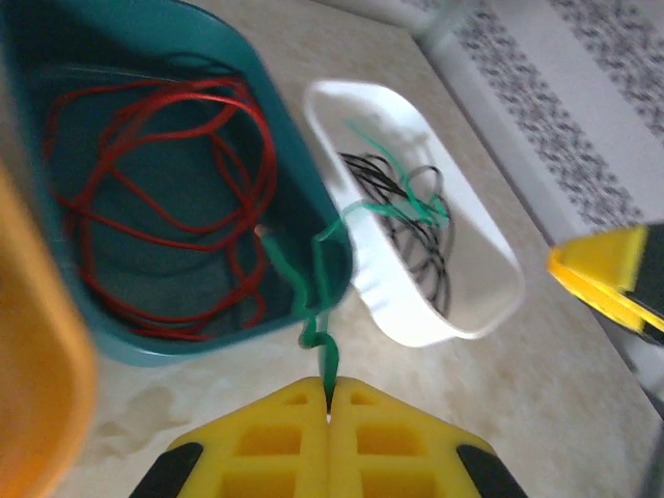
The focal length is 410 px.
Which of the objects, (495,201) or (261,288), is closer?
(261,288)

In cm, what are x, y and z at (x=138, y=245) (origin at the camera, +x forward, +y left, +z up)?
(25.1, 11.5, 0.4)

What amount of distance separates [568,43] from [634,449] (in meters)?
0.555

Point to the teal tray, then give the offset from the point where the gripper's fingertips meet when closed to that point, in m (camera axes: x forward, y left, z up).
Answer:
(187, 348), offset (0.084, 0.061, -0.007)

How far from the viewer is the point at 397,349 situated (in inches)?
13.10

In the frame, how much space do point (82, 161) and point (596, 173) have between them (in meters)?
0.660

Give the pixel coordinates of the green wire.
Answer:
(329, 361)

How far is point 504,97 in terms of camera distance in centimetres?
68.0

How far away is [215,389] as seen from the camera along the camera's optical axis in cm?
23.9

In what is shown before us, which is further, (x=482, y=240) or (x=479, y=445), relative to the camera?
(x=482, y=240)

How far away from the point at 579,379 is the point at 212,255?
0.443m

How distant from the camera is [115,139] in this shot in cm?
27.6

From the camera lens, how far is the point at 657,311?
0.183 meters

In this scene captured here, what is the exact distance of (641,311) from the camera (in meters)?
0.190

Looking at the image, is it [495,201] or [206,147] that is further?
[495,201]

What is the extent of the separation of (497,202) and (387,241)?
0.356 meters

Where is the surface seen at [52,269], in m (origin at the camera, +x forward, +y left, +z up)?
(0.160, 0.108, -0.007)

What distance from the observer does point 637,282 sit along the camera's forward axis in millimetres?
188

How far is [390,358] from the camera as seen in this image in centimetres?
32.4
